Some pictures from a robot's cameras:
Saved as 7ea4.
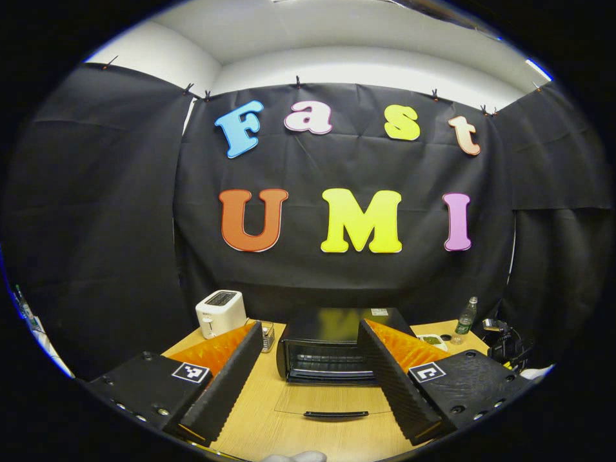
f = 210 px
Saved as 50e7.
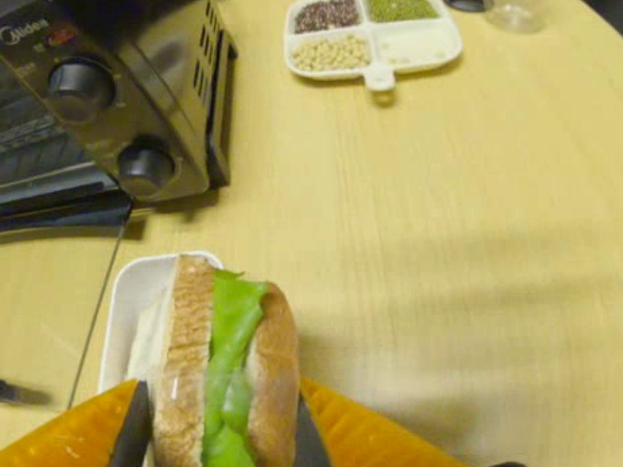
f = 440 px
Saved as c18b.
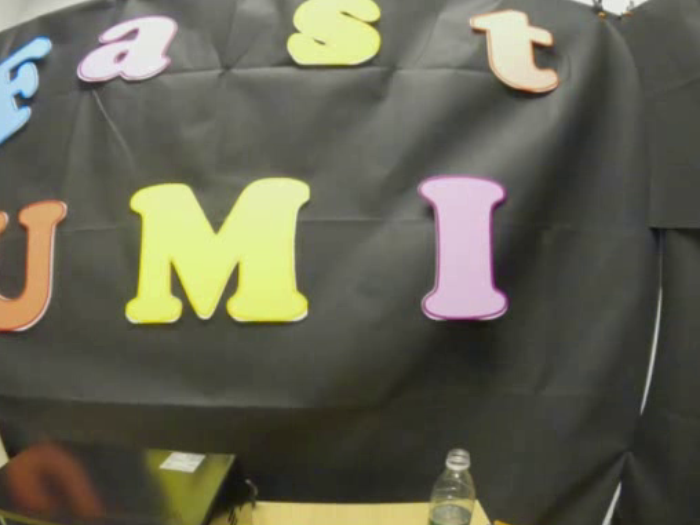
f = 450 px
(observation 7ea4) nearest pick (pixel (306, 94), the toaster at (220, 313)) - The toaster at (220, 313)
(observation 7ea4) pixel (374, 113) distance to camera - 32.4 inches
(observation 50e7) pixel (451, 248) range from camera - 11.0 inches
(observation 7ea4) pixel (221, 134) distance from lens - 35.4 inches
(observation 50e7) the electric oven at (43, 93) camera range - 7.8 inches
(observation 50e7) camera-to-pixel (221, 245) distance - 12.5 inches
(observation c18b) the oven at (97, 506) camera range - 14.8 inches
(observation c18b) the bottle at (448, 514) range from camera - 18.9 inches
